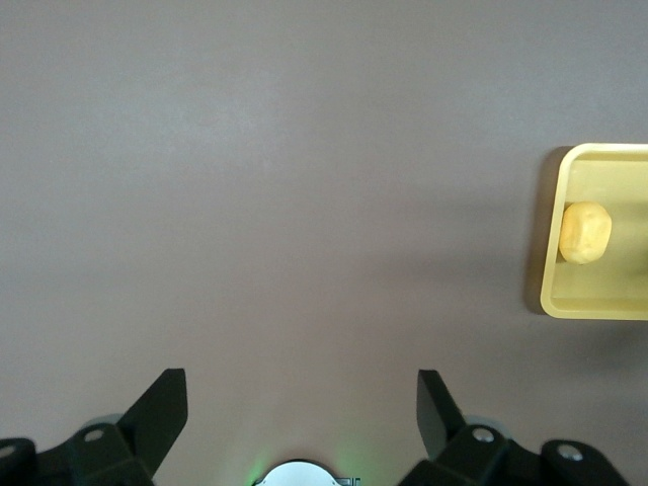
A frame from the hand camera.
The true length of the potato, not its pixel size, is 0.089 metres.
The potato has a depth from the camera of 0.557 metres.
